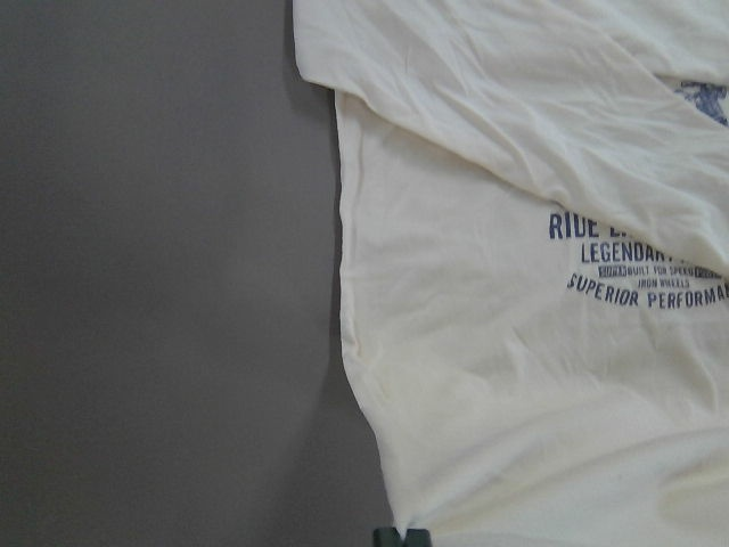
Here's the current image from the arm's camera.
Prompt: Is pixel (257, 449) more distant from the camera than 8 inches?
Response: yes

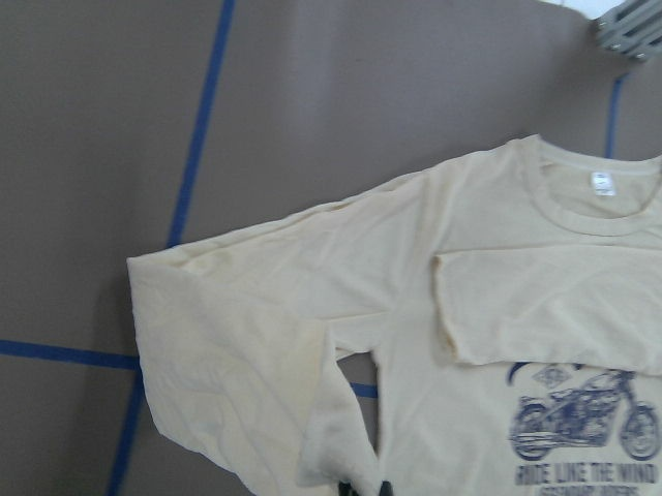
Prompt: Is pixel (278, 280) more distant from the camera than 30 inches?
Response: no

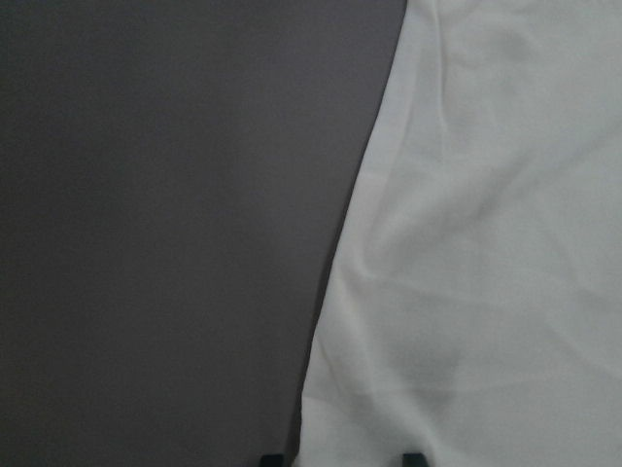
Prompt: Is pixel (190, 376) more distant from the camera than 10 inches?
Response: no

